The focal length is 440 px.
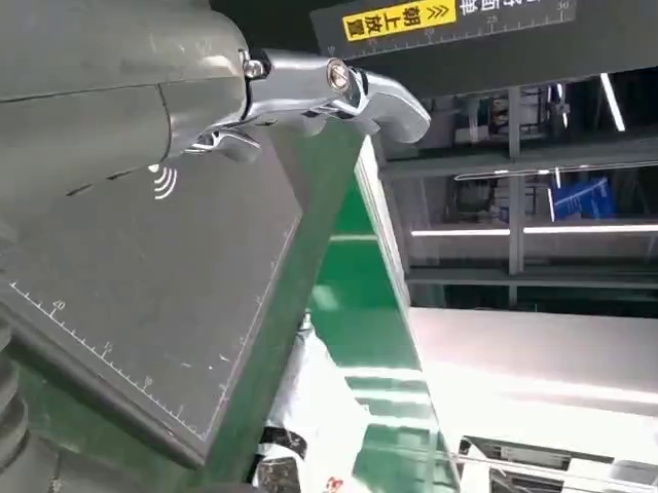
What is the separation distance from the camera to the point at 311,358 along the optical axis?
59.2 cm

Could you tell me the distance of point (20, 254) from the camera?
0.228m

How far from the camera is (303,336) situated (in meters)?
0.592

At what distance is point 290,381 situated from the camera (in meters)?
0.552

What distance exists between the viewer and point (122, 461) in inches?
12.68

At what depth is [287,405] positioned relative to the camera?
1.752ft
